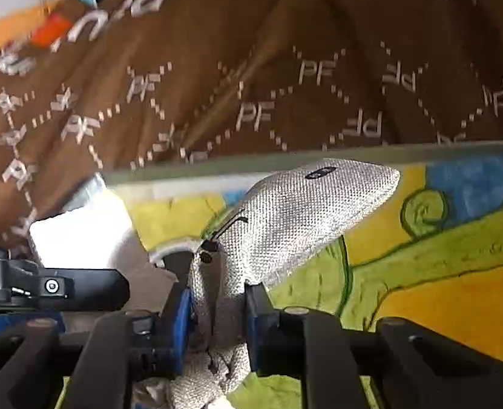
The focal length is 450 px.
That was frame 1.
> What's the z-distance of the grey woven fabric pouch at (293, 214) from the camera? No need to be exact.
around 15 centimetres
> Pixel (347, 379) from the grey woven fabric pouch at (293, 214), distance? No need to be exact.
around 9 centimetres
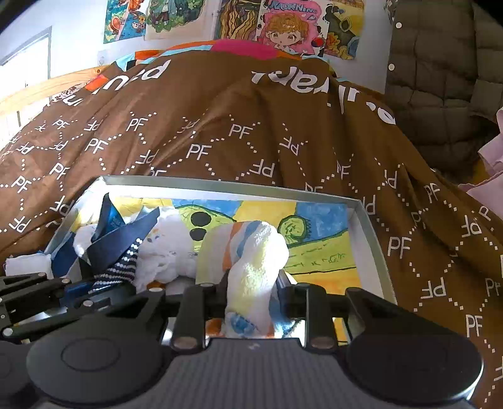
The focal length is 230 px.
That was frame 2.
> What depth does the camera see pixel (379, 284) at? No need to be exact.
around 19 centimetres
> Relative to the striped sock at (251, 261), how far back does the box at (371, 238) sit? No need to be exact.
around 11 centimetres
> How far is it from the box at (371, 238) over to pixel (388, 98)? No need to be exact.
around 45 centimetres
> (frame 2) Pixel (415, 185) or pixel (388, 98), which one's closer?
pixel (415, 185)
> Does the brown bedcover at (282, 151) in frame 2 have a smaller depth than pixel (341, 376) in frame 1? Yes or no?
no
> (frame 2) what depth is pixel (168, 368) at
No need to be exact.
around 4 centimetres
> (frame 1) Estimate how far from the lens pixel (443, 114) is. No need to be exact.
around 33 centimetres
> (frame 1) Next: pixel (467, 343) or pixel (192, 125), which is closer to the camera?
pixel (467, 343)
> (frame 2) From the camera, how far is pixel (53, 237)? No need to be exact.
around 18 centimetres
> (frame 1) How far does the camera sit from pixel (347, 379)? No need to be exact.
around 7 centimetres
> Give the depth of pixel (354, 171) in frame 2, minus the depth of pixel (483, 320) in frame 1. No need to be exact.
9 centimetres
